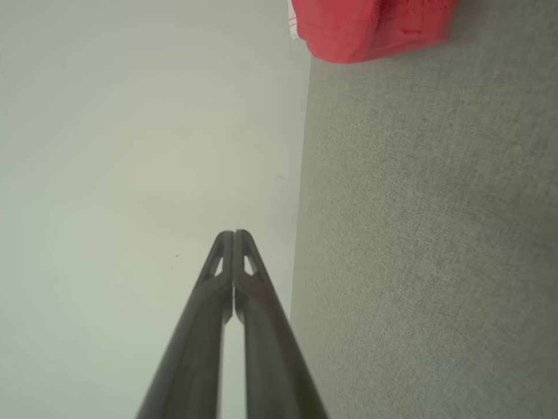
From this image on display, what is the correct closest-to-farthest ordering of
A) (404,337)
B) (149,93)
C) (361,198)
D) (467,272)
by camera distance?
(467,272) < (404,337) < (361,198) < (149,93)

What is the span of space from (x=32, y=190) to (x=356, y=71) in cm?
54.2

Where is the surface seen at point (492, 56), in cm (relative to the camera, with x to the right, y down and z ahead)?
(9.8, -7.1, 14.6)

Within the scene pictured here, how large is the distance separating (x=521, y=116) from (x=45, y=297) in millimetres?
707

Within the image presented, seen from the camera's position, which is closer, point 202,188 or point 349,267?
point 349,267

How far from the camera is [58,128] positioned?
17.58 inches

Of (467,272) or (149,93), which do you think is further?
(149,93)

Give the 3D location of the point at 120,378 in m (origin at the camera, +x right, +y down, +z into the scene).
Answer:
(-0.359, 0.385, 0.583)

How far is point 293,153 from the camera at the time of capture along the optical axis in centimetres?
56.0

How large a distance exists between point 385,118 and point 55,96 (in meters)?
0.502

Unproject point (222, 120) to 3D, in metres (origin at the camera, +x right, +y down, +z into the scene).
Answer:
(-0.100, -0.157, 0.507)

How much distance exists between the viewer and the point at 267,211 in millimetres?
577

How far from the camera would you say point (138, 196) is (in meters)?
0.502

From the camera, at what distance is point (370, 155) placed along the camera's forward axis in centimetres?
24.8

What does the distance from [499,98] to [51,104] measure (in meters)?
0.570

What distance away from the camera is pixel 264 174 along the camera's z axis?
1.809 ft

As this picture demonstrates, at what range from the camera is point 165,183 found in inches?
20.04

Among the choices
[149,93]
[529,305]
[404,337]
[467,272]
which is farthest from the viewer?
[149,93]

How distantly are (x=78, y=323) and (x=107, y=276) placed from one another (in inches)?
5.11

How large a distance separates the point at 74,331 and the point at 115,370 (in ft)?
0.433

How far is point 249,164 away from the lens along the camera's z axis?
0.539m

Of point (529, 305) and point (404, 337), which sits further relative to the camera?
point (404, 337)

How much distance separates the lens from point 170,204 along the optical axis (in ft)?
1.708
